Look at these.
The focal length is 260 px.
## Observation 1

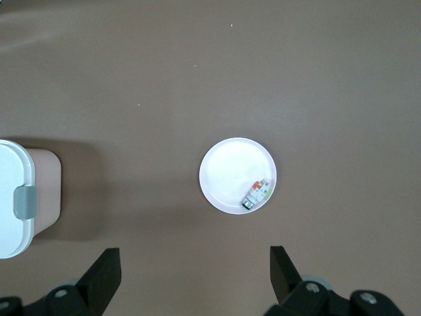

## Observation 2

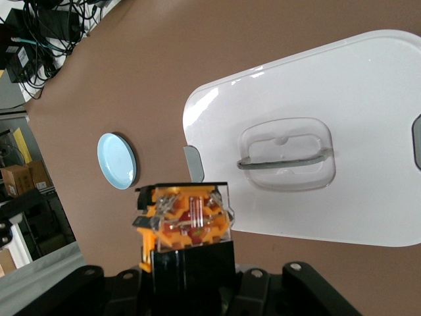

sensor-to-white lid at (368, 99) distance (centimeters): 26.3
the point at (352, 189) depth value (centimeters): 29.6
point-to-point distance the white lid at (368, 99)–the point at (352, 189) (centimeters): 10.4
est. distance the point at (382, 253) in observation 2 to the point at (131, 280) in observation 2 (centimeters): 47.5
